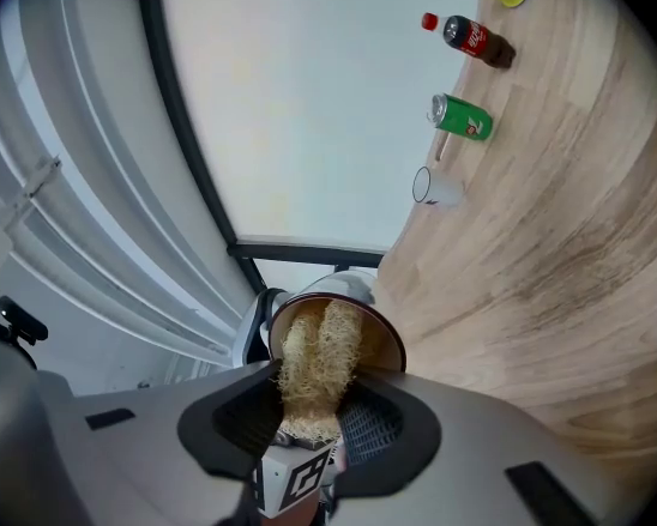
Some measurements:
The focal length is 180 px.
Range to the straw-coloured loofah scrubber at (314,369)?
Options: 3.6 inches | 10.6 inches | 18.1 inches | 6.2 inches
3.6 inches
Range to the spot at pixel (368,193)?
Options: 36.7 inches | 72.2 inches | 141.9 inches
36.7 inches
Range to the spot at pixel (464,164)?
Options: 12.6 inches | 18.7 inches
12.6 inches
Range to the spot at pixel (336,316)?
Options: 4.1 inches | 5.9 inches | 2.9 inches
4.1 inches
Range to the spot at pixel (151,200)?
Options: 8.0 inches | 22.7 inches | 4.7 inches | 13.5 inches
22.7 inches
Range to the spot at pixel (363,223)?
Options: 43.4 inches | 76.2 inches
43.4 inches
